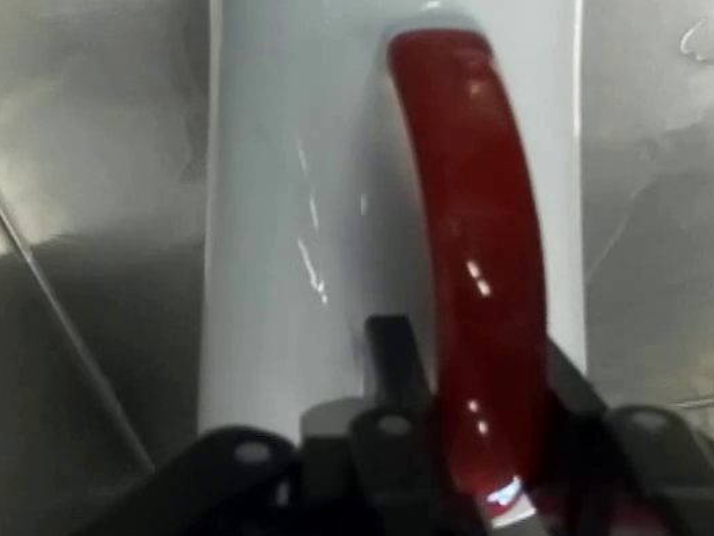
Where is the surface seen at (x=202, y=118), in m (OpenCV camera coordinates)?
(-0.049, -0.047, 0.308)

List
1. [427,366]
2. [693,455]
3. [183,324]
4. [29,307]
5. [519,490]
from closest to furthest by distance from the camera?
[693,455] < [519,490] < [427,366] < [29,307] < [183,324]

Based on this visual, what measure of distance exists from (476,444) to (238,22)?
93 mm

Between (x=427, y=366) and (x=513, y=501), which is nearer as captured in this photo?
(x=513, y=501)

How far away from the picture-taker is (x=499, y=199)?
14.3 cm

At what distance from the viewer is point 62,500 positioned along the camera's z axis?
34.4 centimetres

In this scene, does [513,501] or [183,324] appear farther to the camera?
[183,324]

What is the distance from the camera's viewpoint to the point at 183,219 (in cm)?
33.6

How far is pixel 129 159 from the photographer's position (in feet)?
1.042

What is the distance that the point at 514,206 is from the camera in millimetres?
143

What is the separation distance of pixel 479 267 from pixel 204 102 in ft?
0.599

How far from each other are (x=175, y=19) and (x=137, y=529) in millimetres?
209

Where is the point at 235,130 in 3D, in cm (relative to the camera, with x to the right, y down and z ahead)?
(-2.3, -2.6, 18.7)

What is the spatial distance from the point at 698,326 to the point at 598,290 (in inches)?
1.74

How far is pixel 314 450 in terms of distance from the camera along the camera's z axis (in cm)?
12.9

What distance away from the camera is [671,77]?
0.994 ft

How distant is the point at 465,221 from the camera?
14.2 centimetres
